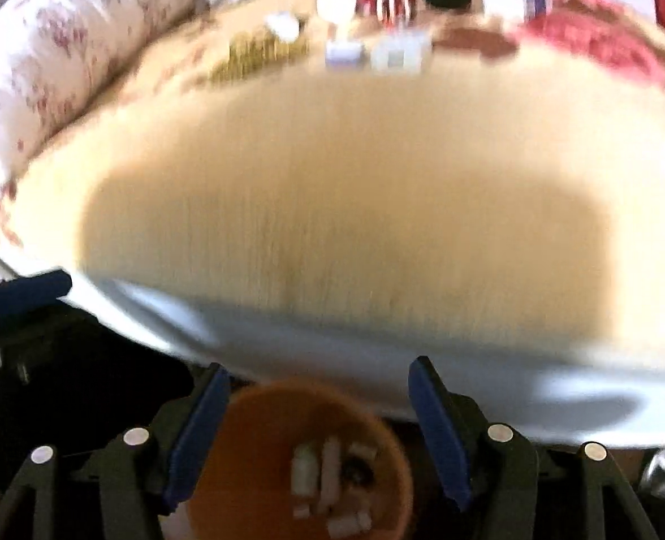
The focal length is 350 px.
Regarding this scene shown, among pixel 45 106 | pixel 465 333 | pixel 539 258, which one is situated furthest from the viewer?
pixel 45 106

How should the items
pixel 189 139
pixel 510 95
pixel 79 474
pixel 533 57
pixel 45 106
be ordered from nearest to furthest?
pixel 79 474 < pixel 510 95 < pixel 189 139 < pixel 533 57 < pixel 45 106

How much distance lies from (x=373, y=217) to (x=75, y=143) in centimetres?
32.8

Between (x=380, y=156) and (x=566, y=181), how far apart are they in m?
0.078

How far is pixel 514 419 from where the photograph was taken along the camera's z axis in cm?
35.8

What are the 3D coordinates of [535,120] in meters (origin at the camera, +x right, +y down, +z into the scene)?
(0.101, -0.074, 0.139)

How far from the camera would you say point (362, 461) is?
471 mm

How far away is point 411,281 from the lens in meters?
0.125

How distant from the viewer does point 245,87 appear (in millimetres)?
230

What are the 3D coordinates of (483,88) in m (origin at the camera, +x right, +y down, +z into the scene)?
(0.090, -0.108, 0.172)

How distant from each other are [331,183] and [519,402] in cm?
29.7

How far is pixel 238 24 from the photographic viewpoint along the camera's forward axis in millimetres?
404

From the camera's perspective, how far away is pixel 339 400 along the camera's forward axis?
0.328 meters

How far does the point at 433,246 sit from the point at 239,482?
43.6 centimetres

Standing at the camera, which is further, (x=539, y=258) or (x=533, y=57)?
(x=533, y=57)

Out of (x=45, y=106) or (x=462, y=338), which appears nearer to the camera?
(x=462, y=338)

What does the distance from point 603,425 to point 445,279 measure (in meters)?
0.394

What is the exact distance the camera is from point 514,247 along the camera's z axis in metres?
0.109

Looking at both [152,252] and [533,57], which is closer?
[152,252]

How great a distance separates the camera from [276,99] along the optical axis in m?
0.194

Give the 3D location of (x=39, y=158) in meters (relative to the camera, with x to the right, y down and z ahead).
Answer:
(-0.329, -0.131, 0.274)

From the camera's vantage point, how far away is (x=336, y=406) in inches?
14.05

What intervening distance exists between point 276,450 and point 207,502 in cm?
14.6
